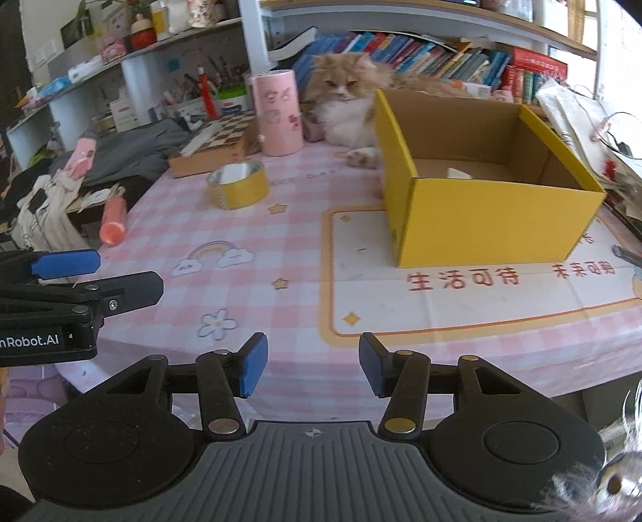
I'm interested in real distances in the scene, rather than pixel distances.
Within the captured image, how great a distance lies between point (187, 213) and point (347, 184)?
25.1 centimetres

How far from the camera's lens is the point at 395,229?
31.1 cm

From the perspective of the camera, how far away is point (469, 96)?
44.3 cm

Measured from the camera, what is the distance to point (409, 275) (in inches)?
11.82

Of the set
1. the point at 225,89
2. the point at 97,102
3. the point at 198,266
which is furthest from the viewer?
the point at 97,102

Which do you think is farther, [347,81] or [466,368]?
[347,81]

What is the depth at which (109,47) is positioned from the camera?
0.550 metres

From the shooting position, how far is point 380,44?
0.576 m

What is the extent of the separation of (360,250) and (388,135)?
0.439ft

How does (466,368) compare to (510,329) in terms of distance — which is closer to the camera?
(466,368)

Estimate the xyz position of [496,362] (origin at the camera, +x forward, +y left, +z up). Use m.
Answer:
(0.224, -0.168, -0.086)

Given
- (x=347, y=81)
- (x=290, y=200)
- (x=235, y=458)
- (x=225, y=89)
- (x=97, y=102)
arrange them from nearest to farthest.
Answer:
(x=235, y=458) < (x=290, y=200) < (x=347, y=81) < (x=225, y=89) < (x=97, y=102)

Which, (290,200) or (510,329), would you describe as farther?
(290,200)

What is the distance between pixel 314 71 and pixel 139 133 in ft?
1.504

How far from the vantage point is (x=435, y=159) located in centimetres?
42.4

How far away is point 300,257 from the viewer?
0.336 m

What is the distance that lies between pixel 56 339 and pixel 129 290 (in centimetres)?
5.2

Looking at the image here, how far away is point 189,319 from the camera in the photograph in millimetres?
286

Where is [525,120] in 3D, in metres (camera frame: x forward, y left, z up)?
(0.321, -0.319, 0.219)

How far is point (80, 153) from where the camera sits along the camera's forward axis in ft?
1.954

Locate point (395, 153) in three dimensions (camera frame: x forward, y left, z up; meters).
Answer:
(0.278, -0.085, 0.114)

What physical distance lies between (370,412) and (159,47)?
3.290 ft

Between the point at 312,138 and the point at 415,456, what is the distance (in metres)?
0.608
